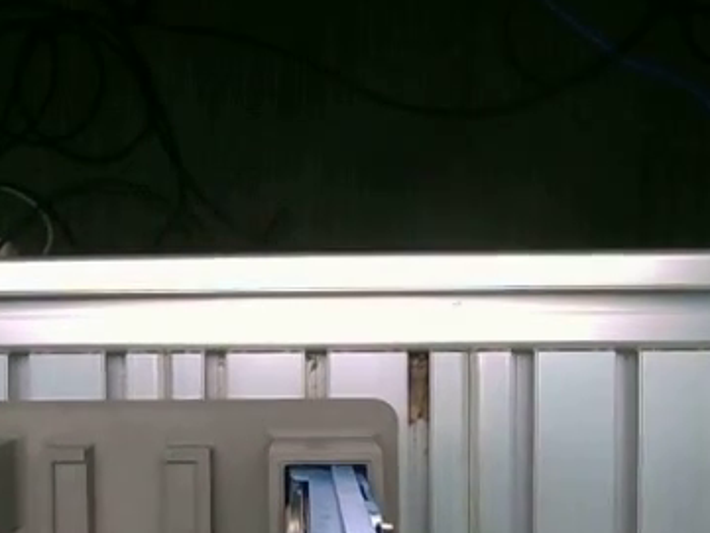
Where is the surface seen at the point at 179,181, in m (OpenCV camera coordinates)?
(-0.257, -0.123, 1.141)

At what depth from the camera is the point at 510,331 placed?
308 millimetres

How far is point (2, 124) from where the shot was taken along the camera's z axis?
114.6 cm

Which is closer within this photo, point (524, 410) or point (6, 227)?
point (524, 410)

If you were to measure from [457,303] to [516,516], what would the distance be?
3.38 inches

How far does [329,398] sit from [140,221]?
90.0 cm

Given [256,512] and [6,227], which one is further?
[6,227]

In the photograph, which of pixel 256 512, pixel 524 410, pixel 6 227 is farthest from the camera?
pixel 6 227

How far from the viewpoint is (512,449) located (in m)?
0.304

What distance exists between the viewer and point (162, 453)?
28.7cm

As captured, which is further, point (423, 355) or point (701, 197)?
point (701, 197)

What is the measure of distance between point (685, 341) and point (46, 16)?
1.112m

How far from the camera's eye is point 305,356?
0.304m

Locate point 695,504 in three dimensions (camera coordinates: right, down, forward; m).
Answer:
(0.131, 0.092, 0.305)

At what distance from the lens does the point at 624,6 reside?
119.4 cm

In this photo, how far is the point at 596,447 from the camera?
0.305m

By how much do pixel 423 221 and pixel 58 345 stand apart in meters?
0.883

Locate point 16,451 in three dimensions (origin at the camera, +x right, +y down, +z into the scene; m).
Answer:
(-0.129, 0.070, 0.280)

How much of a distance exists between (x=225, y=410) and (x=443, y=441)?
86 millimetres

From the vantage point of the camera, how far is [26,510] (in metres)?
0.280

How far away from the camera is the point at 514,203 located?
3.805 feet

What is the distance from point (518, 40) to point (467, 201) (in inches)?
9.57

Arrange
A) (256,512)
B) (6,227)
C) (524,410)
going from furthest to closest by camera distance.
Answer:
(6,227) > (524,410) > (256,512)
